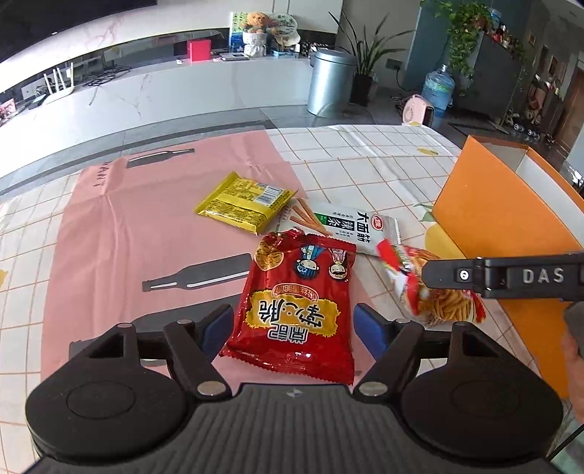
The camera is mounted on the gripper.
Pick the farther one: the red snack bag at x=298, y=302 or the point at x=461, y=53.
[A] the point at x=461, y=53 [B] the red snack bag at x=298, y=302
[A]
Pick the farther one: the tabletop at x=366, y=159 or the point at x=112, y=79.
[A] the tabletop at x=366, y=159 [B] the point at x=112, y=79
[B]
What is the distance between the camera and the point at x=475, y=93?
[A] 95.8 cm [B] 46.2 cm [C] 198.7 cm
[C]
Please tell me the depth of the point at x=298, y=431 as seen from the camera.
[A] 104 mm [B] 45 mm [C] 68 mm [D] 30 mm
[B]
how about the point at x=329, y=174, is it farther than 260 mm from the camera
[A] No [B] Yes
[B]
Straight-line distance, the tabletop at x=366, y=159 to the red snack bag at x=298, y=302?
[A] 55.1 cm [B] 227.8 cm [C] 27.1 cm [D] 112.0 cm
[C]
